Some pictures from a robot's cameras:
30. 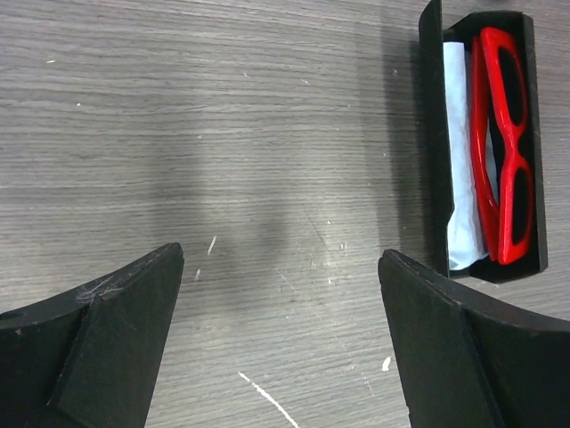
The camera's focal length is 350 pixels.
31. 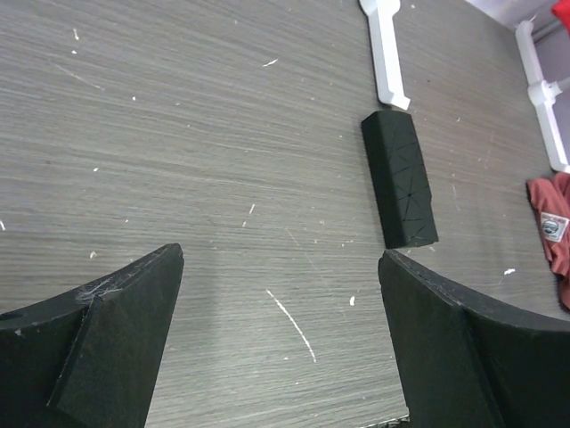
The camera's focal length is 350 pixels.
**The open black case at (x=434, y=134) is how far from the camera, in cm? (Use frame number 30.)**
21.2

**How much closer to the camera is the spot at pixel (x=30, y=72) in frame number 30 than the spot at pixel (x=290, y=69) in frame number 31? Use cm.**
23.6

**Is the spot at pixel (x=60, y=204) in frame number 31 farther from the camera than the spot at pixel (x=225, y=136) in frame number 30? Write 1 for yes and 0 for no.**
1

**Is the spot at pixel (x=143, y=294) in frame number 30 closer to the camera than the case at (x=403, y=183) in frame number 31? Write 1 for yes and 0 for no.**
1

